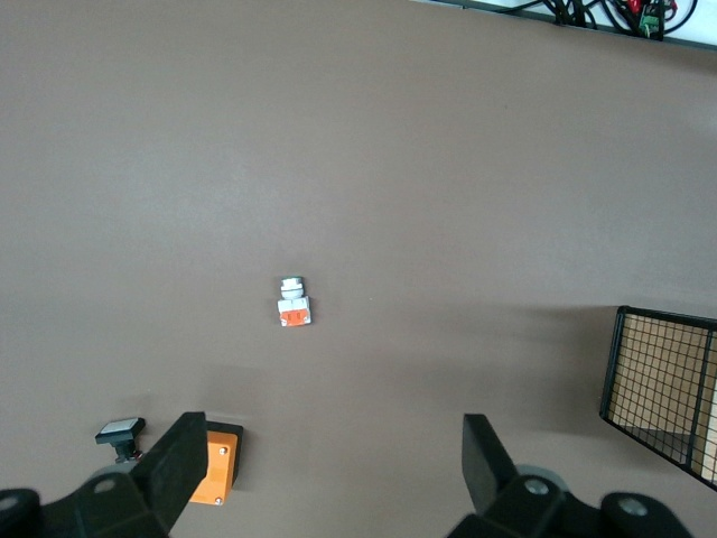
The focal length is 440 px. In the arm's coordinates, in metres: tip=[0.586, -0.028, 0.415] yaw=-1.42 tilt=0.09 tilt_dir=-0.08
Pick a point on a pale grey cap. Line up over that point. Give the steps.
Pale grey cap: pixel (294, 304)
Spot straight below the gripper: (349, 318)
Error right in the picture ≈ -0.069 m
Error up in the picture ≈ 0.023 m
Picture right, in the arm's axes = (cos(yaw), sin(yaw)) = (cos(-1.42), sin(-1.42)) = (0.150, -0.989)
Picture up, in the arm's axes = (-sin(yaw), cos(yaw)) = (0.989, 0.150)
Move = error right × picture right + error up × picture up = -0.069 × (0.150, -0.989) + 0.023 × (0.989, 0.150) = (0.012, 0.072) m
New position = tip + move = (0.586, -0.028) + (0.012, 0.072) = (0.598, 0.044) m
Distance to move = √(0.012² + 0.072²) = 0.073 m
Already lined up (within 0.02 m)? 0.073 ≥ 0.02, so no
